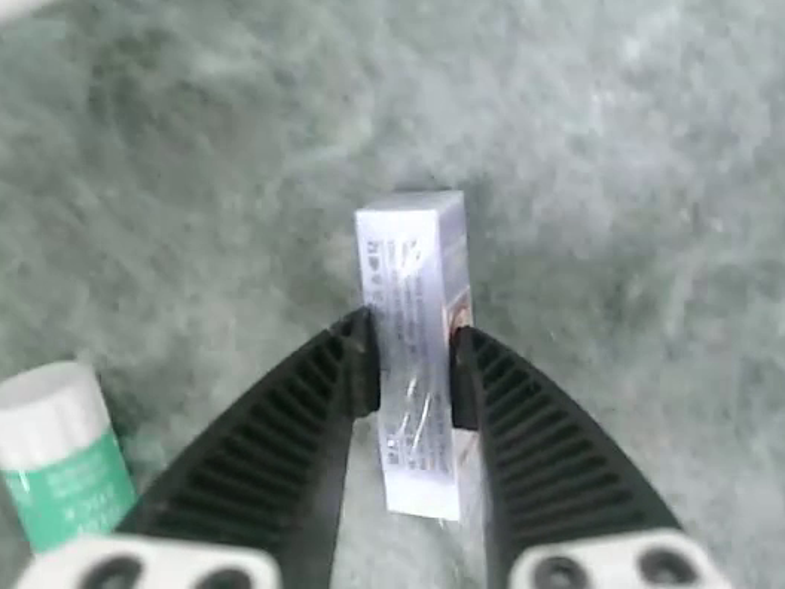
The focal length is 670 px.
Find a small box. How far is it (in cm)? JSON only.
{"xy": [408, 246], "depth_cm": 11.4}
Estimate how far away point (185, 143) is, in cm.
12.6
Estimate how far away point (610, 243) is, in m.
0.13
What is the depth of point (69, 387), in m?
0.12
